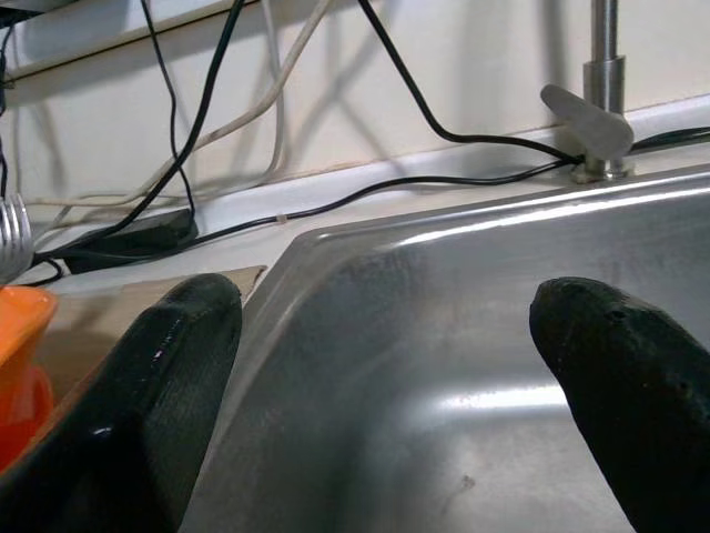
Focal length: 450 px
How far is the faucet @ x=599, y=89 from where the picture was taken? 33 centimetres
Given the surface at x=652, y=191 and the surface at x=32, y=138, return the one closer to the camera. the surface at x=652, y=191
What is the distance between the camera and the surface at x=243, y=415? 22 centimetres
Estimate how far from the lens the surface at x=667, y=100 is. 38 centimetres
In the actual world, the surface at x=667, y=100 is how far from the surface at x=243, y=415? 42 centimetres
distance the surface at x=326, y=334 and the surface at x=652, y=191 26 centimetres
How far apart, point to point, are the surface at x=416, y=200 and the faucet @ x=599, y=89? 17 centimetres
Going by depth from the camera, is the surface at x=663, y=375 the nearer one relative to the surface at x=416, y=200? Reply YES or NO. YES
